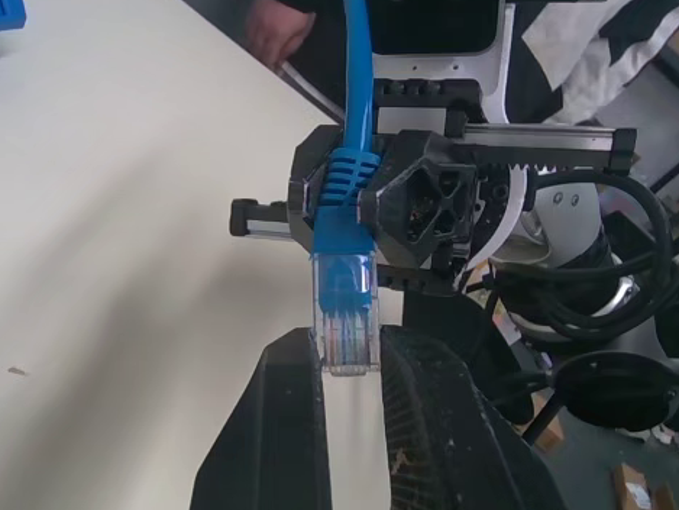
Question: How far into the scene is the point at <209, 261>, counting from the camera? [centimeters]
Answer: That's 31.2 cm.

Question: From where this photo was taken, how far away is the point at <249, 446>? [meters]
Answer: That's 0.066 m.

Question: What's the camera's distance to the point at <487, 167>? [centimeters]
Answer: It's about 17.4 cm away.

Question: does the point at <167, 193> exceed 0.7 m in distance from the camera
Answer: No

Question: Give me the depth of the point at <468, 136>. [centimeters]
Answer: Its depth is about 16.1 cm.

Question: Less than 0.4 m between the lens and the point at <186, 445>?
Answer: Yes

